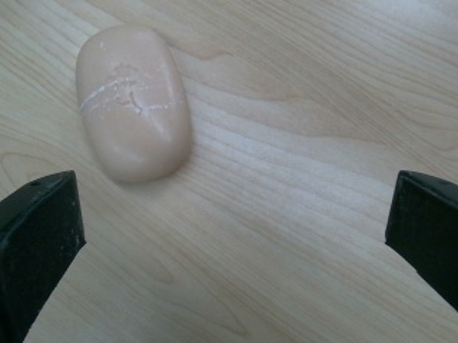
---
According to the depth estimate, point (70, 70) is 189 millimetres from the camera.
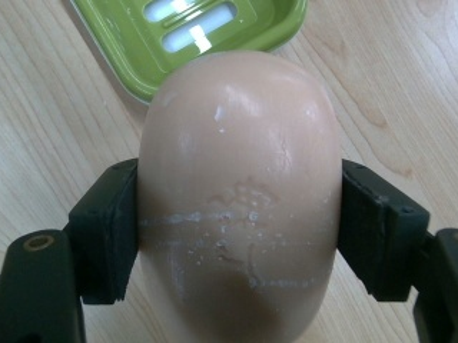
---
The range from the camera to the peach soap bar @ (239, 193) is 75 millimetres.
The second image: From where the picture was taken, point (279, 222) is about 77 millimetres away.
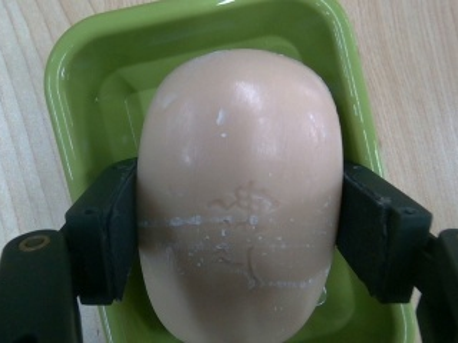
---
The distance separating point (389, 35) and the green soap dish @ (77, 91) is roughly 125 millimetres.
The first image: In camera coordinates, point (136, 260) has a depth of 169 millimetres.
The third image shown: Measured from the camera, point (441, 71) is 134 millimetres away.
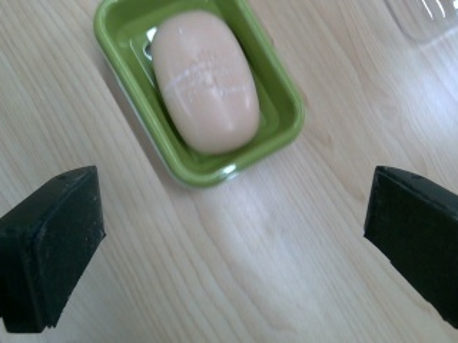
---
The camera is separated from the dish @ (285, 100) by 203 millimetres.
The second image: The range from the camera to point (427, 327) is 66 millimetres.
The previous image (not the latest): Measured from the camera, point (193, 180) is 75 millimetres away.
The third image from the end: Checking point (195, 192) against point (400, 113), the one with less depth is point (195, 192).
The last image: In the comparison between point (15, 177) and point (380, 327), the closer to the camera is point (15, 177).
